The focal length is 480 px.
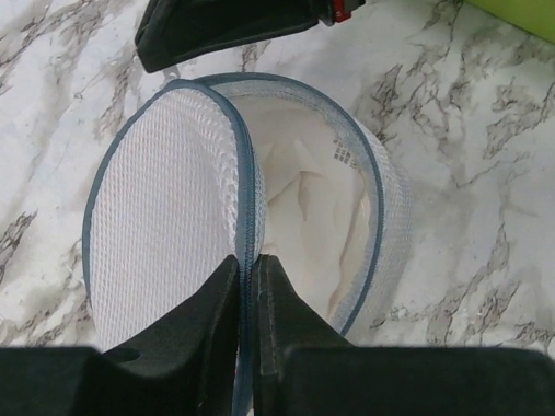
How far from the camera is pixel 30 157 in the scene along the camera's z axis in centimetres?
37.2

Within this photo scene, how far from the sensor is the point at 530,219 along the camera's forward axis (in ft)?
1.10

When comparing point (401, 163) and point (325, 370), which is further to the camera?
point (401, 163)

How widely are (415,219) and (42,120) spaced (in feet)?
1.00

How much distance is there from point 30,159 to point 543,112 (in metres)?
0.40

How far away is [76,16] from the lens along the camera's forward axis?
414 mm

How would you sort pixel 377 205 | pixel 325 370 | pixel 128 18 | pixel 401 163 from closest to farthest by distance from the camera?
1. pixel 325 370
2. pixel 377 205
3. pixel 401 163
4. pixel 128 18

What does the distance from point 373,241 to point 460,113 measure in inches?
8.69

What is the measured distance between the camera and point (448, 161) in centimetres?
35.3

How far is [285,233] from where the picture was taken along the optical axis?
200mm

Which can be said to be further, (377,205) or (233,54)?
(233,54)

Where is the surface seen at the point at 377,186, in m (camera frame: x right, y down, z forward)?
(0.039, -0.008, 0.189)

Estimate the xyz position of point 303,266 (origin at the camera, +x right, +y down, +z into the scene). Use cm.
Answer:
(1.1, 2.4, 19.7)

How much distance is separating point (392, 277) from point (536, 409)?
30.1 cm

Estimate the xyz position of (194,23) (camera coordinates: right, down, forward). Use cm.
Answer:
(-3.6, -8.0, 20.3)

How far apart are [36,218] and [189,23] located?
0.23 meters

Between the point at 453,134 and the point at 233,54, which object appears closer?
the point at 453,134

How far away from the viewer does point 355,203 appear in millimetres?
193

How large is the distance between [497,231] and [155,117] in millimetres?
250

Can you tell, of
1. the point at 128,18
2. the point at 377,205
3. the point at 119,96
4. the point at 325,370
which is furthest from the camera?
the point at 128,18

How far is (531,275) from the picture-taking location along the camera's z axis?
32.3 centimetres

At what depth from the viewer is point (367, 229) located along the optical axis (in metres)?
0.19

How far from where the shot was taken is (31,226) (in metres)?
0.35
